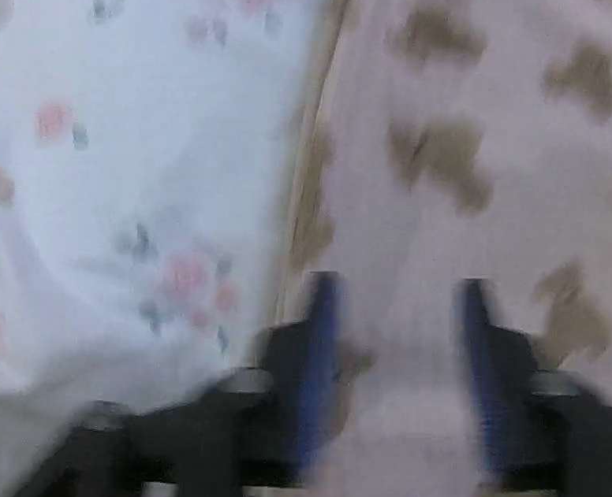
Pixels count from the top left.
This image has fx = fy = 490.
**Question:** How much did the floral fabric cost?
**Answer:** Can't tell from the photo.

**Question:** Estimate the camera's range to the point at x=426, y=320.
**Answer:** Approximately 17.2 centimeters

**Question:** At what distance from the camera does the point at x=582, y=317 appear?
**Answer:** Approximately 17.3 centimeters

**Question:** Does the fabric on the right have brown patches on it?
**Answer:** Yes, it has several brown patches.

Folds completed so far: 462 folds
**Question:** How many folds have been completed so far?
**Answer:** So far, 462 folds have been completed.

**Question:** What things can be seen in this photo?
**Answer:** A white fabric with a floral print, a pale pinkish fabric with brown patches, and the two dark jaws of a gripper with blue inner sides.

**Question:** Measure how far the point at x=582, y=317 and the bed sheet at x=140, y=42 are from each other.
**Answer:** Approximately 22.3 centimeters

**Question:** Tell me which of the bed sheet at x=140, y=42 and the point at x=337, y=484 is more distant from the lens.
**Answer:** The bed sheet at x=140, y=42

